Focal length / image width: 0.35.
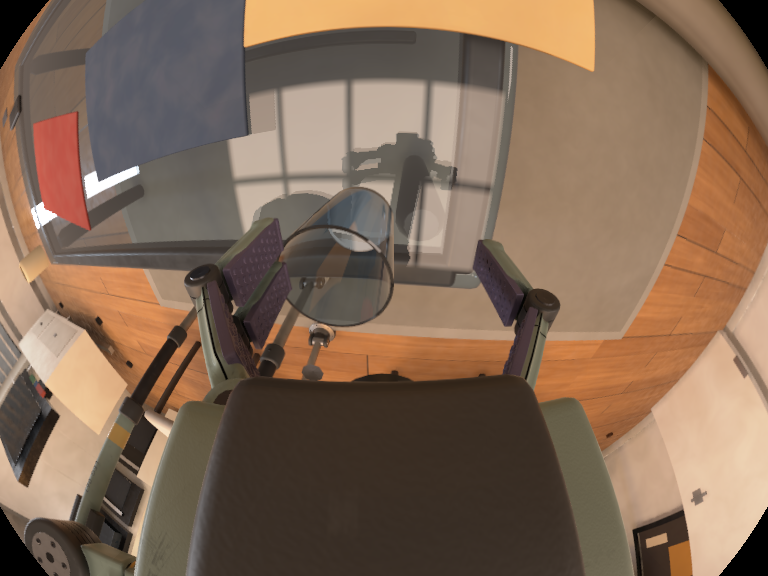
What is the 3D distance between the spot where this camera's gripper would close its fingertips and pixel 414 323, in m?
0.72

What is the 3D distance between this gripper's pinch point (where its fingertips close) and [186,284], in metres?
0.09

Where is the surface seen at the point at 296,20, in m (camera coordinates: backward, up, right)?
(-0.117, 0.197, -0.065)

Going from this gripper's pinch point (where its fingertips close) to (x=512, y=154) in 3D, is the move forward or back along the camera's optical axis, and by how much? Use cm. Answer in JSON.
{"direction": "forward", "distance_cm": 37.8}

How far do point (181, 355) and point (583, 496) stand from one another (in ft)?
5.63

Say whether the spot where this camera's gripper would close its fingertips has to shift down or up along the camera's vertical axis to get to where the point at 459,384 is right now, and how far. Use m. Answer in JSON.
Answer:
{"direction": "down", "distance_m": 0.023}

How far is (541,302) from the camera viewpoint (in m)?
0.09

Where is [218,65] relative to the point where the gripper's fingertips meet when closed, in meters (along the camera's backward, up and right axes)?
(-0.002, 0.170, -0.135)

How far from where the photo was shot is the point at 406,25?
12.0 cm

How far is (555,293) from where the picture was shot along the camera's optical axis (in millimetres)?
722

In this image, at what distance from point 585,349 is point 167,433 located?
179.7cm

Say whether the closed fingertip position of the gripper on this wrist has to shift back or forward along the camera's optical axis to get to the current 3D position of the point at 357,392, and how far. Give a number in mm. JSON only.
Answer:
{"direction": "back", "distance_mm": 110}

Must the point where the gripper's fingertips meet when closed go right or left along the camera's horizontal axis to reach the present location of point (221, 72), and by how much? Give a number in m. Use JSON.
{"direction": "left", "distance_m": 0.132}

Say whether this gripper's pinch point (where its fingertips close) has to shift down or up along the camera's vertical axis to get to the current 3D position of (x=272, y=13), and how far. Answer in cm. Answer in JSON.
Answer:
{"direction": "up", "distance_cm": 19.4}

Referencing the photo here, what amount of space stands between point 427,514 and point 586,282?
935 millimetres

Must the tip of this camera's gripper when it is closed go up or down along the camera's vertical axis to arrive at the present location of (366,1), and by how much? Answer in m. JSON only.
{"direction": "up", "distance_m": 0.187}

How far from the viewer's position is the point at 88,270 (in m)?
0.90

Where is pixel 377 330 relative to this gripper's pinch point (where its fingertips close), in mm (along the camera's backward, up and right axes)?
(-740, -155, -19)

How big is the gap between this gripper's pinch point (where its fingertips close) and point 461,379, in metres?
0.11

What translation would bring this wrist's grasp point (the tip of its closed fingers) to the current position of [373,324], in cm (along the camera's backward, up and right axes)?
(-72.5, -13.3, -3.2)
